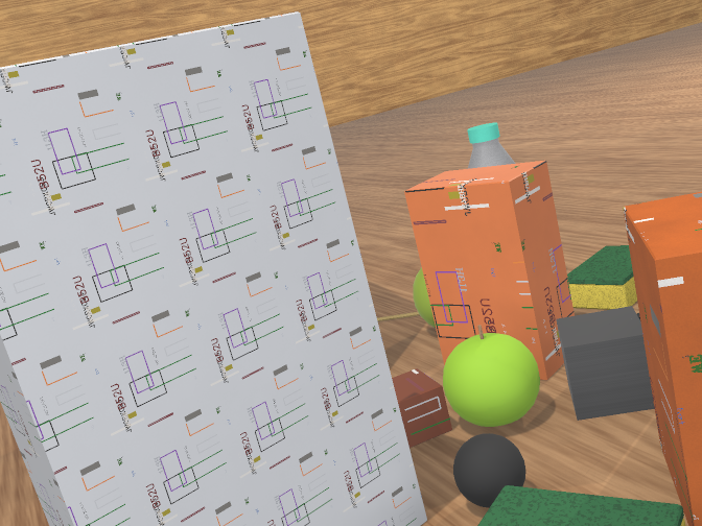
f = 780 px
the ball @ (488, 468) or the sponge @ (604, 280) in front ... the ball
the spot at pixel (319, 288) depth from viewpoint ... 41cm
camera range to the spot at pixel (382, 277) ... 100cm
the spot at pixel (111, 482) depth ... 35cm
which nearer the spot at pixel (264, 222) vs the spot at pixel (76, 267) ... the spot at pixel (76, 267)
